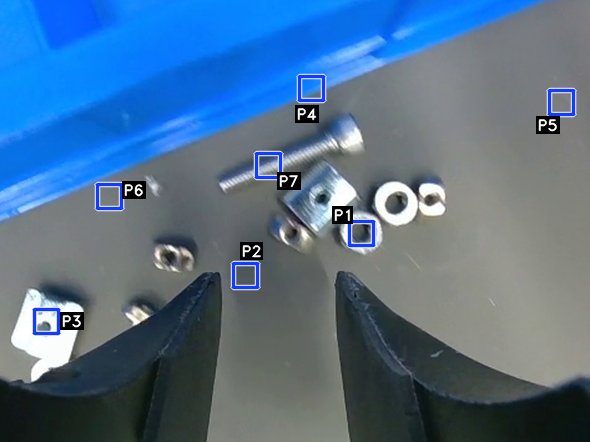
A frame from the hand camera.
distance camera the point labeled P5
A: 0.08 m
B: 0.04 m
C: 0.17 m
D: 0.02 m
C: 0.17 m
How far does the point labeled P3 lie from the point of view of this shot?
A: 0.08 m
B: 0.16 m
B: 0.16 m
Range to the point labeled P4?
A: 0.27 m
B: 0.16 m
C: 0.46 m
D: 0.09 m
B: 0.16 m
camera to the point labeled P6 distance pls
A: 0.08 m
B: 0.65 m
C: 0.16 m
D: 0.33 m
C: 0.16 m
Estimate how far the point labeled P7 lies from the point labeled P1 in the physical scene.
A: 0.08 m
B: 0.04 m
B: 0.04 m
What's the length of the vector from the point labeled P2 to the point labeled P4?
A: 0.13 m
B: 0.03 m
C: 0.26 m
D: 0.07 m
D: 0.07 m
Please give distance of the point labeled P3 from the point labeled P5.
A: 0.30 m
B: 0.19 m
B: 0.19 m
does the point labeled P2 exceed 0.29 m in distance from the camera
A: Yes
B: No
B: No
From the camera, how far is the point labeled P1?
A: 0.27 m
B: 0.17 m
B: 0.17 m
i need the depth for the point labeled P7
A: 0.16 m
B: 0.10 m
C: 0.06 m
A: 0.16 m
